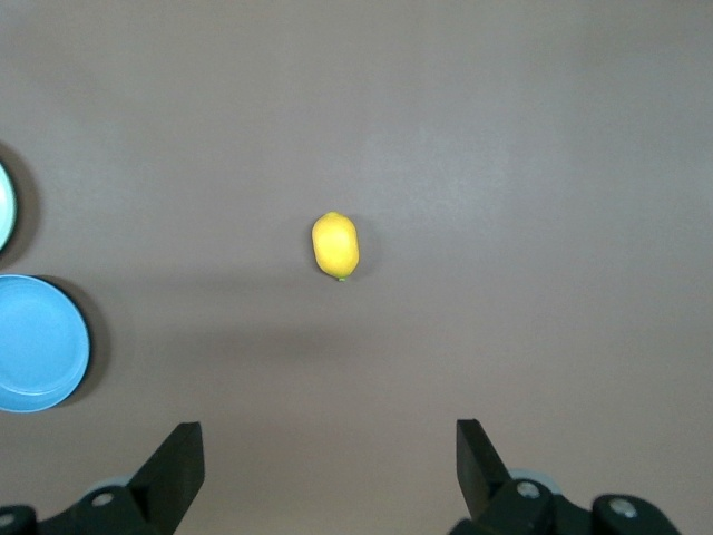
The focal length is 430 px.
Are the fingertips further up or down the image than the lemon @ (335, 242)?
In the image, the fingertips appear further down.
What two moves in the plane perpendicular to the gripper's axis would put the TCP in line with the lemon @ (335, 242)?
Move the gripper 1 centimetre left and 5 centimetres up.
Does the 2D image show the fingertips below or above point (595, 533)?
The fingertips appear above point (595, 533) in the 2D image.
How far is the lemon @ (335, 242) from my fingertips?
Distance is 39 centimetres.
